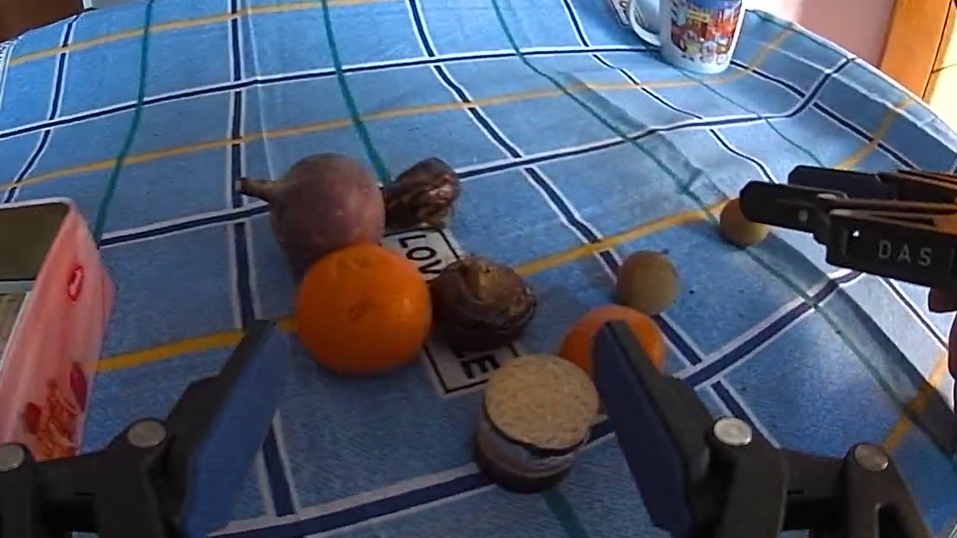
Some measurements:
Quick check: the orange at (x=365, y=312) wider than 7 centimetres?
No
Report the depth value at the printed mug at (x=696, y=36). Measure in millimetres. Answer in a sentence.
The distance between the lens and the printed mug at (x=696, y=36) is 425 millimetres.
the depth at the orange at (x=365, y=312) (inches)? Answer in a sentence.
The z-distance from the camera to the orange at (x=365, y=312) is 6.2 inches.
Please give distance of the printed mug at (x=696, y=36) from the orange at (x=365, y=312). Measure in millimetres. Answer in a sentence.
A straight line from the printed mug at (x=696, y=36) to the orange at (x=365, y=312) would be 418 millimetres long.
